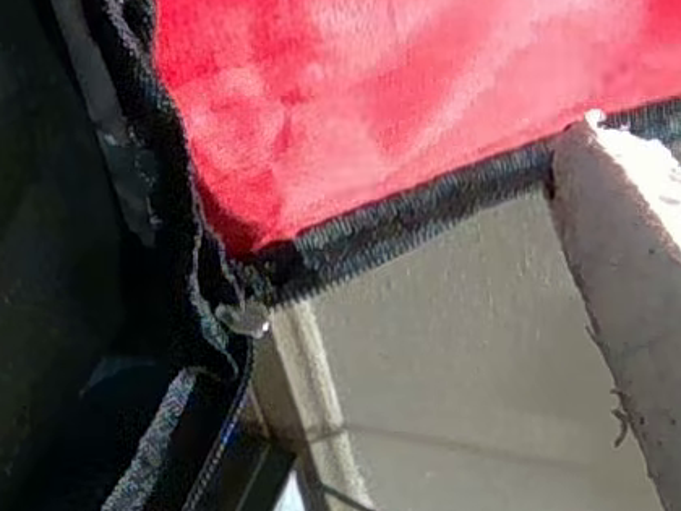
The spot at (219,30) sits 194 millimetres from the camera.
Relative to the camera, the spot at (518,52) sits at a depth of 229 millimetres.
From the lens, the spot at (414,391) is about 561 millimetres away.
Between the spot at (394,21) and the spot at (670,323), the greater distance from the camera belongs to the spot at (394,21).
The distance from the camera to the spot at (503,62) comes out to 228 millimetres.
